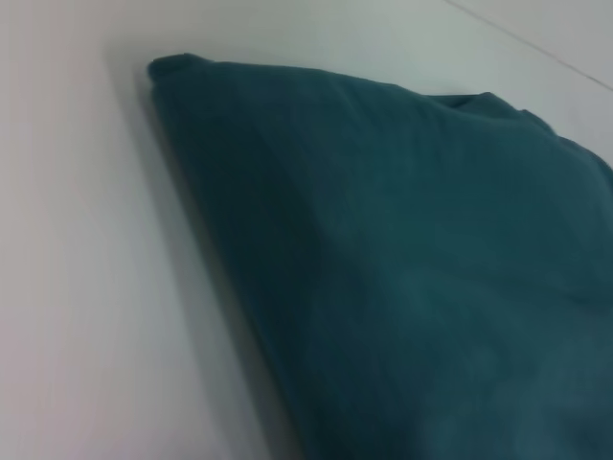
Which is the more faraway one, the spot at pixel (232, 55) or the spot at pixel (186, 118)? The spot at pixel (232, 55)
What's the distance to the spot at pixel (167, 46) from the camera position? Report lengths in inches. About 9.1 in
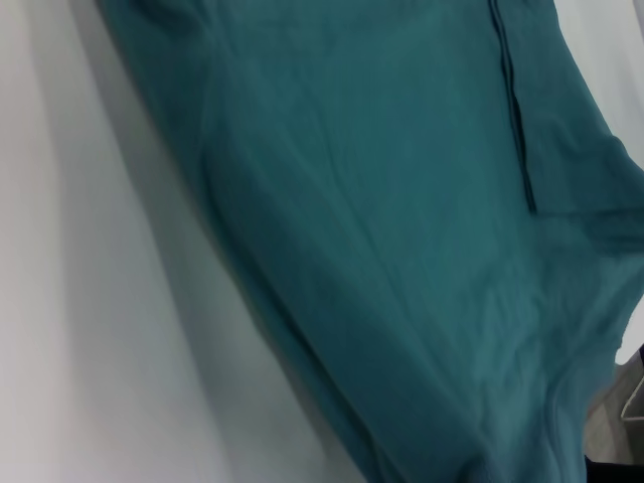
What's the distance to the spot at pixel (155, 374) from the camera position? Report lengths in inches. About 7.6 in
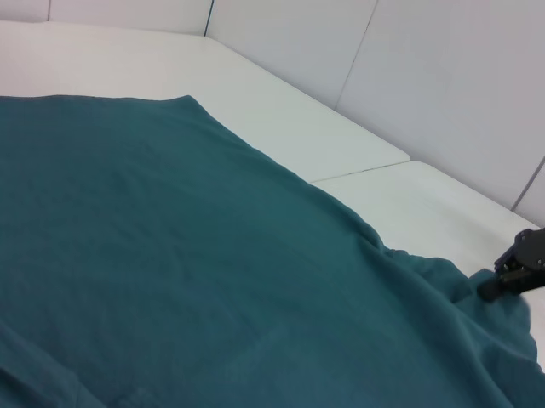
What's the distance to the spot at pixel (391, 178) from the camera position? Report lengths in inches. About 31.6 in
